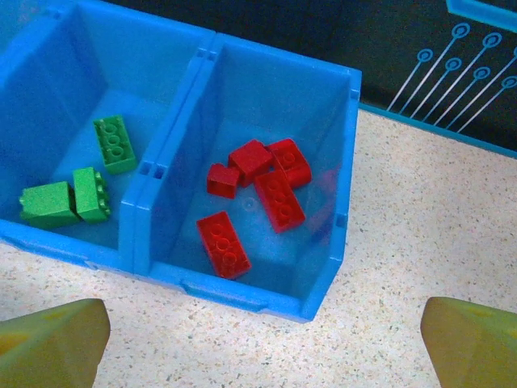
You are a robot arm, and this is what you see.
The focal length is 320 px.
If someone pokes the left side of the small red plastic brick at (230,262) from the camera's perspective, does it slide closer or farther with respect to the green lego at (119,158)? farther
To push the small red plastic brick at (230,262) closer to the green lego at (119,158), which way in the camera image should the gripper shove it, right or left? left
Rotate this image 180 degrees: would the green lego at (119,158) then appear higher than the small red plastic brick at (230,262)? no
